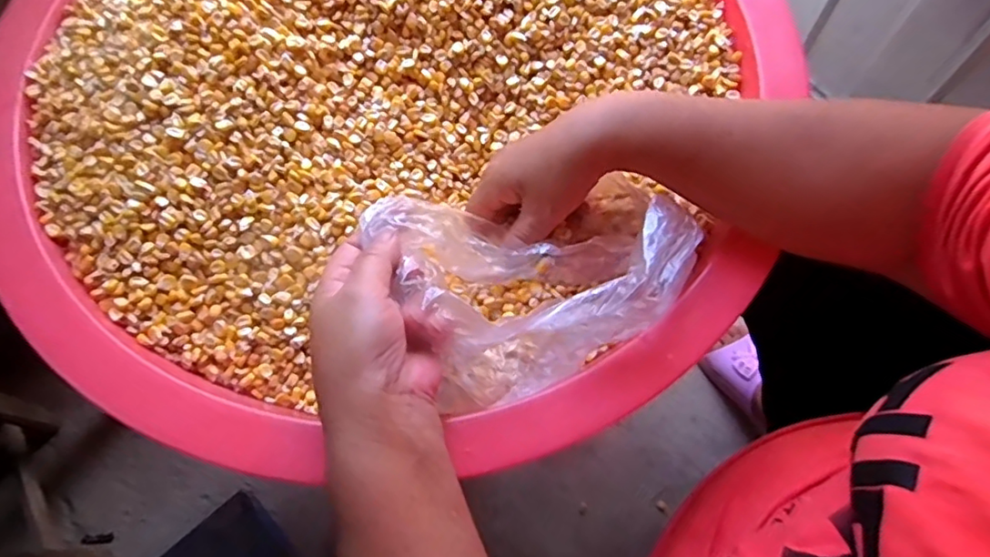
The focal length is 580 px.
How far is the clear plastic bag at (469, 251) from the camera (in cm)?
37.4
